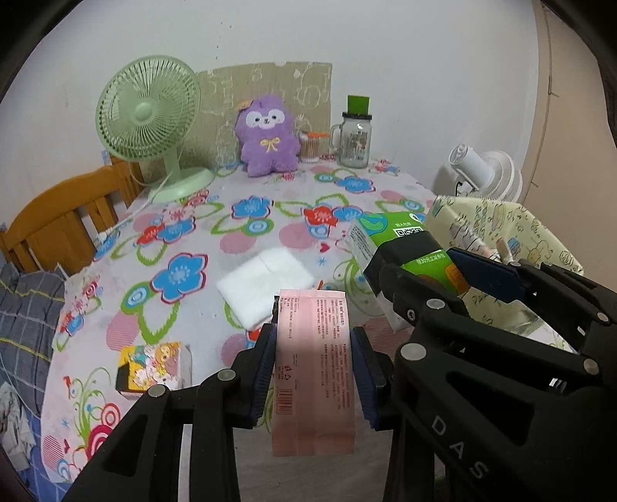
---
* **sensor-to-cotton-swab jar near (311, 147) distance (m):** 0.54
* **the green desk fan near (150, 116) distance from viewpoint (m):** 0.28
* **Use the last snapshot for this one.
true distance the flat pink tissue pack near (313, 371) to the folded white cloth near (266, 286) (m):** 0.14
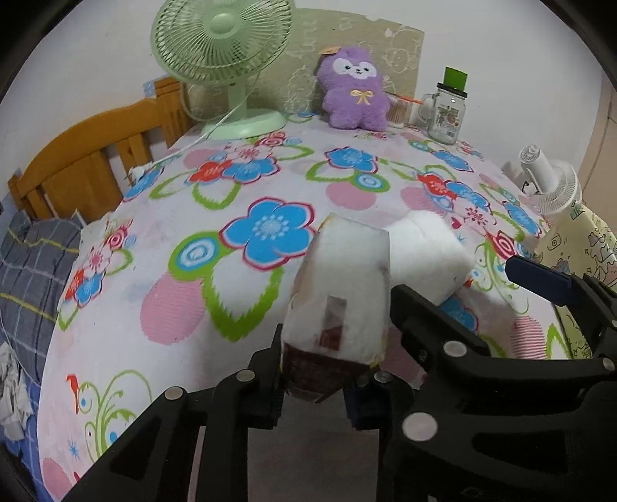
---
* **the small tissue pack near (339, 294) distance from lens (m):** 0.06
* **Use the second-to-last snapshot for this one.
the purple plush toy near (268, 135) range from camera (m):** 0.46
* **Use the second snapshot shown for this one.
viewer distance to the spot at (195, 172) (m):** 0.27
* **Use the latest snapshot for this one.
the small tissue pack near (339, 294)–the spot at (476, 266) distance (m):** 0.19
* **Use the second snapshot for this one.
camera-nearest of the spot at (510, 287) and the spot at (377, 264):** spot at (377, 264)
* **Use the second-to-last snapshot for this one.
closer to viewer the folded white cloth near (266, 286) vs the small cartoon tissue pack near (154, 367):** small cartoon tissue pack
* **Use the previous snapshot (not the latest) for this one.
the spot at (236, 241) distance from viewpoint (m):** 0.32
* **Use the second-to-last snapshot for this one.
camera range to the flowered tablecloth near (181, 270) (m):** 0.28
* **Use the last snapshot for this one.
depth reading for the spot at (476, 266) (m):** 0.18
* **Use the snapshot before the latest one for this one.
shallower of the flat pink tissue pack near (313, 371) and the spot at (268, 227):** flat pink tissue pack near (313, 371)
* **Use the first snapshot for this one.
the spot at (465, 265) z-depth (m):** 0.12
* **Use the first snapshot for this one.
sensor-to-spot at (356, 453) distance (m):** 0.14
